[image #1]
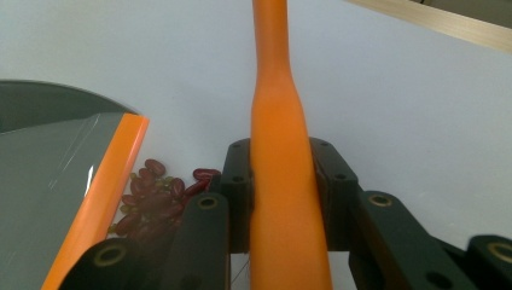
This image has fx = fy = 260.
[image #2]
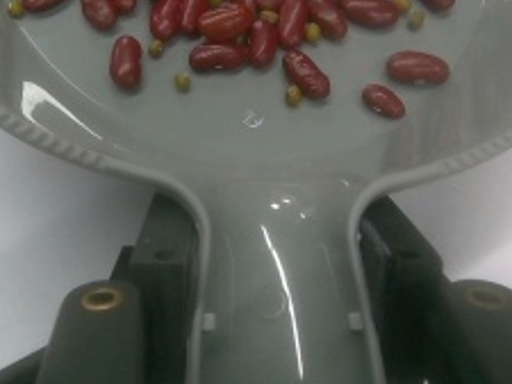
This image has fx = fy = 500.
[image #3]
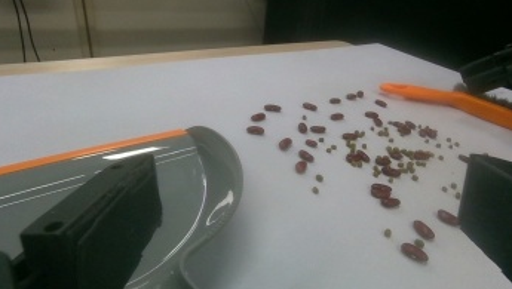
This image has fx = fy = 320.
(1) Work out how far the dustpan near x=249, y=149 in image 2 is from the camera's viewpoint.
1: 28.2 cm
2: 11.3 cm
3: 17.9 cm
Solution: 2
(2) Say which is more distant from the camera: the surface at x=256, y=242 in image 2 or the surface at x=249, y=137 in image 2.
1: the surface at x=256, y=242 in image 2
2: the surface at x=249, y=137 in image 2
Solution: 2
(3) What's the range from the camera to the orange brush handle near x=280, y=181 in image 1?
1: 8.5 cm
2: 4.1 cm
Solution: 1
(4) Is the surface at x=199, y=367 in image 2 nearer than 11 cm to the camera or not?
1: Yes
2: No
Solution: 1
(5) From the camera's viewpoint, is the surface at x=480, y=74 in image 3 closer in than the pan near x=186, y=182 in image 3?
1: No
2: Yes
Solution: 1
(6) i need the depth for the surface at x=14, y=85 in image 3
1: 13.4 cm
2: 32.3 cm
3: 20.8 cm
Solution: 2
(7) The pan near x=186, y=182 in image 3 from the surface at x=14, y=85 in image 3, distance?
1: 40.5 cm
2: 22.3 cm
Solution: 2
